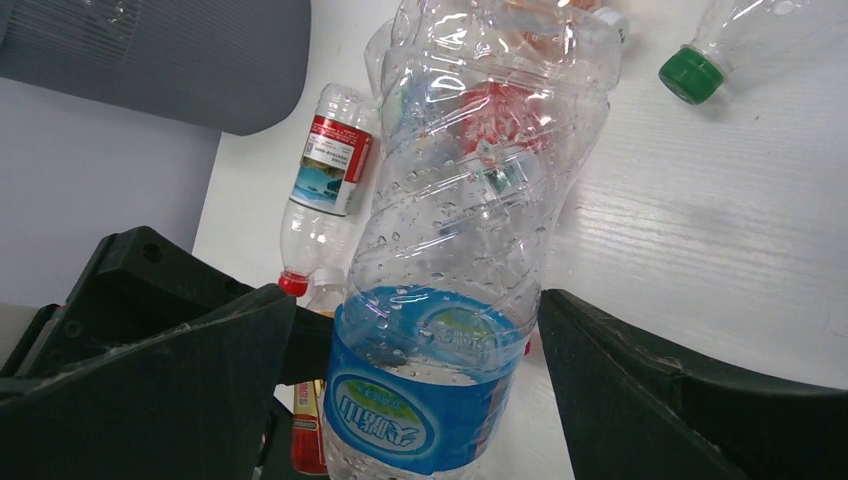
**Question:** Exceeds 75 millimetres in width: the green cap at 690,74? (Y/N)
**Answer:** N.

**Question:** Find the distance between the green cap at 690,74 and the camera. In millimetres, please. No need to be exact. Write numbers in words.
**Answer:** Two hundred forty-two millimetres.

